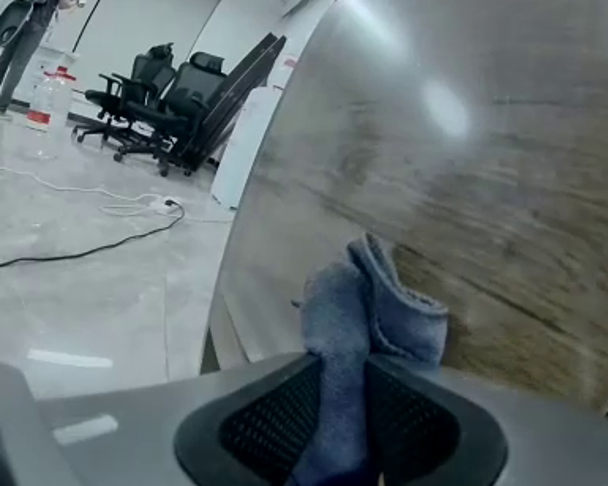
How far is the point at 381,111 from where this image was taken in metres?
0.136

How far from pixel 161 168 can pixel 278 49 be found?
163.0 centimetres

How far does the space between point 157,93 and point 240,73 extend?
93.6 cm

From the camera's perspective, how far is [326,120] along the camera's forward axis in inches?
7.44

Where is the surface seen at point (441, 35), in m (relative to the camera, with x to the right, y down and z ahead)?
(0.080, -0.132, 0.103)

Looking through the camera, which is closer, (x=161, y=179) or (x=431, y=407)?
(x=431, y=407)

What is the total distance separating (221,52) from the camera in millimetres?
2670

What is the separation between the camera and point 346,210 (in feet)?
0.481

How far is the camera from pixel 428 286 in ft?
0.302

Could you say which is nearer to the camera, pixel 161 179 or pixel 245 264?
pixel 245 264

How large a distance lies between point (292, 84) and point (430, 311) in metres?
0.305

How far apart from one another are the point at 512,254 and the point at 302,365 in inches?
3.57

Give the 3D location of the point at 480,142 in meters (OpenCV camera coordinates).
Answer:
(0.075, -0.045, 0.080)

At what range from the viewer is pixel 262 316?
8.56 inches

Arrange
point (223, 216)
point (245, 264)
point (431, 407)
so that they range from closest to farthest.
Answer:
point (431, 407), point (245, 264), point (223, 216)

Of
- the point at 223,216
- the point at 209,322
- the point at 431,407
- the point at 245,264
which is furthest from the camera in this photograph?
the point at 223,216

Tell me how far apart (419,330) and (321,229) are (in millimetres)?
95

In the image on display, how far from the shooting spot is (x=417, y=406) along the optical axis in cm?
6.3

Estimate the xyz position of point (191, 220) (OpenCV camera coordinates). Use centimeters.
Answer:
(-54.3, -10.8, 111.6)

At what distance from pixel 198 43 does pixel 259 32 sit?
85.2 centimetres

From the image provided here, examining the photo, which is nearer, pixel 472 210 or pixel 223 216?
pixel 472 210

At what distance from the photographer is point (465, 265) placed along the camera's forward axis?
3.15 inches

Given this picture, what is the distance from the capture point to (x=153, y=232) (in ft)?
2.780
